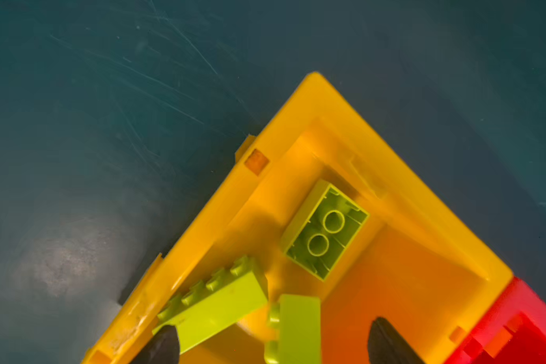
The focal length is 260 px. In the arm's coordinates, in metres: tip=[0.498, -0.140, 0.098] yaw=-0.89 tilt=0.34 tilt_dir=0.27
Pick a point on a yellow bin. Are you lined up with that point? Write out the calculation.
Yellow bin: at (308, 103)
Going straight down, the gripper lands at: (254, 261)
Error right in the image ≈ 0.016 m
Error up in the image ≈ 0.073 m
Image right, in the arm's axes = (cos(yaw), sin(yaw)) = (cos(-0.89), sin(-0.89)) = (0.629, -0.777)
Image up, in the arm's axes = (-sin(yaw), cos(yaw)) = (0.777, 0.629)
Move = error right × image right + error up × image up = 0.016 × (0.629, -0.777) + 0.073 × (0.777, 0.629) = (0.067, 0.033) m
New position = tip + move = (0.498, -0.140) + (0.067, 0.033) = (0.565, -0.107) m
Distance to move = √(0.067² + 0.033²) = 0.075 m
Lined up (within 0.02 m)? 0.075 ≥ 0.02, so no
